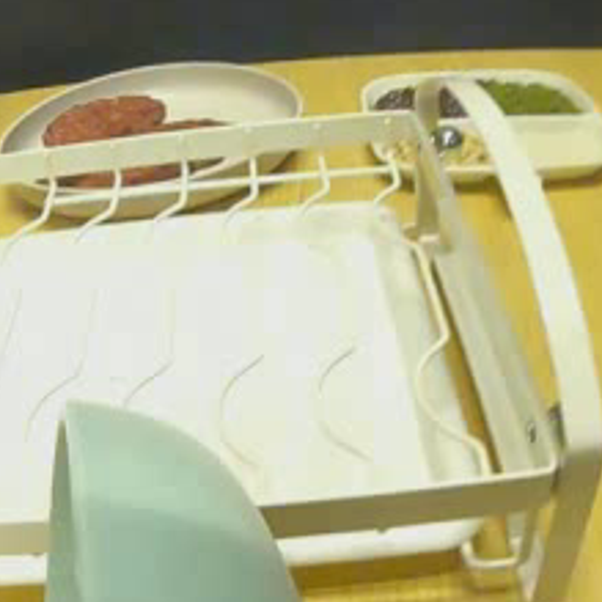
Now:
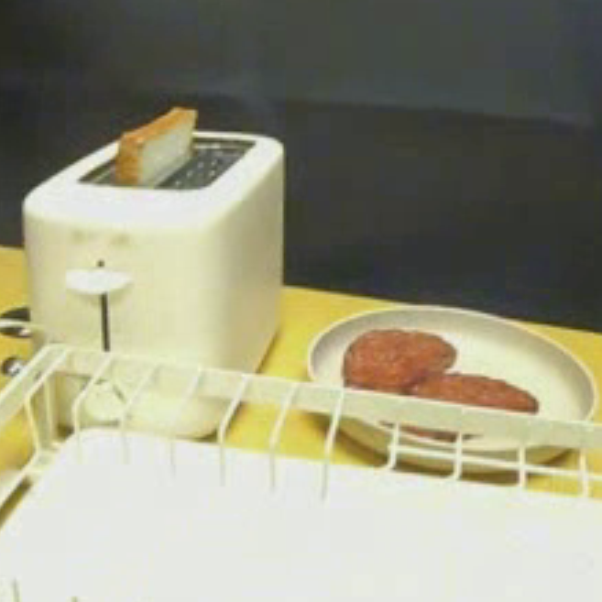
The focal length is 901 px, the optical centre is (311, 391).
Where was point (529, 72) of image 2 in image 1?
out of view
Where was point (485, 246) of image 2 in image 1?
[192, 5]
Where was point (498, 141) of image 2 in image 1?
out of view
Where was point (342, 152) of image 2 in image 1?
out of view
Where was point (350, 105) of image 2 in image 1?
out of view
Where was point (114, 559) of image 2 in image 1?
out of view
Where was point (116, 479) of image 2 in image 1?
out of view
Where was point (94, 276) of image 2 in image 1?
out of view
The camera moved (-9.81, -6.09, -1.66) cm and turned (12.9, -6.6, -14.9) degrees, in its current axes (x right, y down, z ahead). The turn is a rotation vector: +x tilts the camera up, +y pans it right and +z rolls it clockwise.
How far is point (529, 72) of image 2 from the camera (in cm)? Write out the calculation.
Match in image 1: out of view, so can't triangulate
Depth ≈ 74.3 cm
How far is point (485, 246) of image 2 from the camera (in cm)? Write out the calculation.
Match in image 1: (192, 5)
Lens distortion: too large to triangulate
Depth ≈ 82.3 cm
